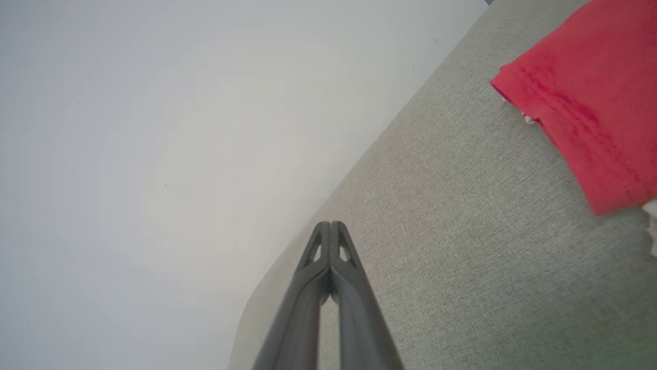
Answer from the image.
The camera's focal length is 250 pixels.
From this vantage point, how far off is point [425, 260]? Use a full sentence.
The range from the camera to point [425, 260] is 0.204 meters.

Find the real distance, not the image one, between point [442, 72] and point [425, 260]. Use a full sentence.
From point [442, 72] to point [425, 260] it is 0.255 meters.

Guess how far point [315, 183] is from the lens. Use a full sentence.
Measured from the camera, point [315, 183] is 0.687 meters away.

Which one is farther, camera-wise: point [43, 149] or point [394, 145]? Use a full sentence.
Seen from the camera, of point [43, 149] and point [394, 145] the further one is point [43, 149].

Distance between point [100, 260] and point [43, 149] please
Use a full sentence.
Measured in 3D, the distance from point [100, 260] to point [43, 149] is 0.353 meters.

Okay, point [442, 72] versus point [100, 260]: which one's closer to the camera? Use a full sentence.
Depth-wise, of point [442, 72] and point [100, 260], the nearer is point [442, 72].

